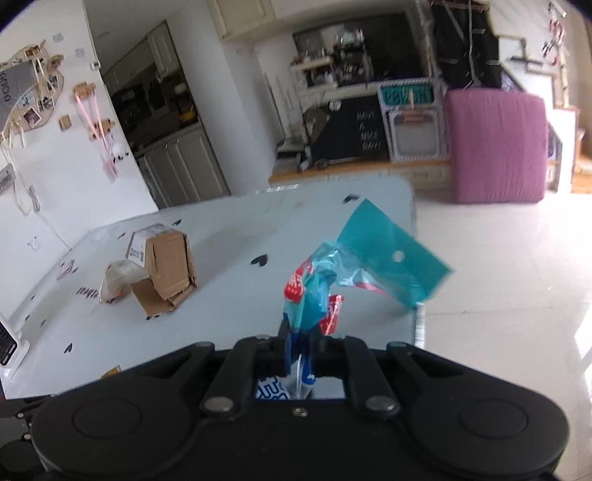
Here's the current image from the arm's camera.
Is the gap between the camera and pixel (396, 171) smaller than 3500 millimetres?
Yes
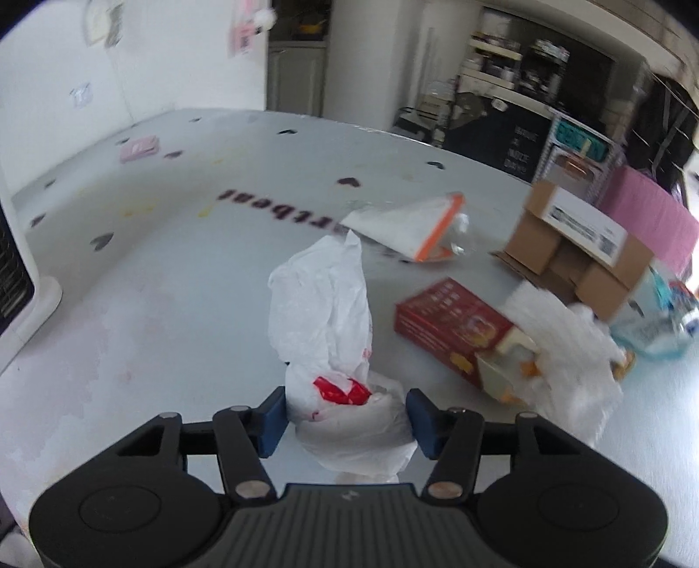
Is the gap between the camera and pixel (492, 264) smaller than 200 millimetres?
No
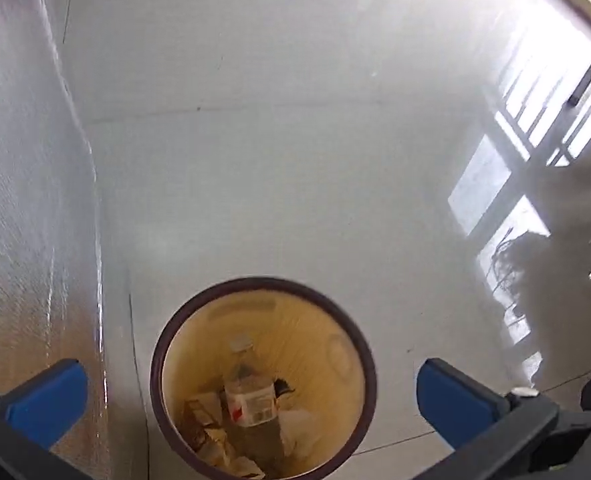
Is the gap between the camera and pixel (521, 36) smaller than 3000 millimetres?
Yes
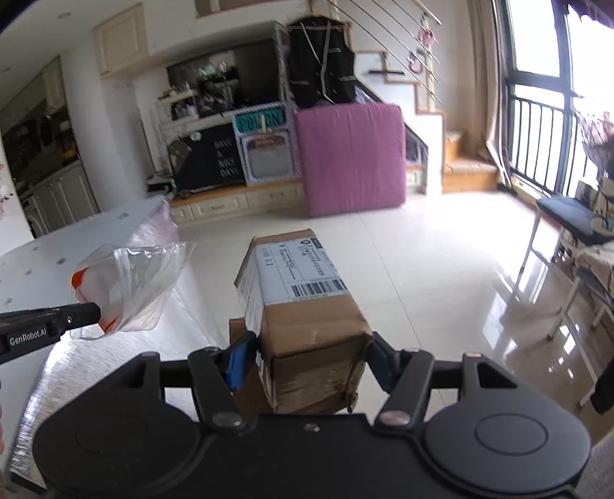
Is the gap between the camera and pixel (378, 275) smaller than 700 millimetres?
No
